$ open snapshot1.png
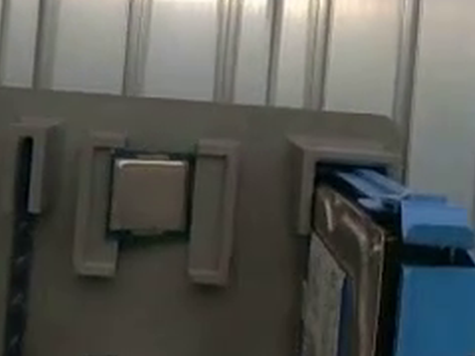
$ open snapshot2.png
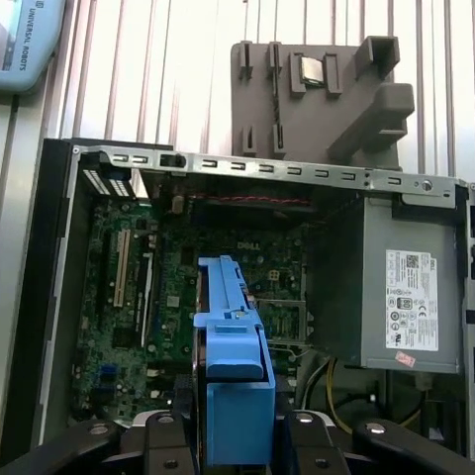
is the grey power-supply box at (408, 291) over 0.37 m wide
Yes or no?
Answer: No.
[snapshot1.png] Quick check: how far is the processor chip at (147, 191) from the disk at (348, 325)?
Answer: 0.13 m.
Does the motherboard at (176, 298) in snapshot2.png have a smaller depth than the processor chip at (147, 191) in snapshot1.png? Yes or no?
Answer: No.
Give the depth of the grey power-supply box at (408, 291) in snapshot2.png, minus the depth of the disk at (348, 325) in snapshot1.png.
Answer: 0.09 m.
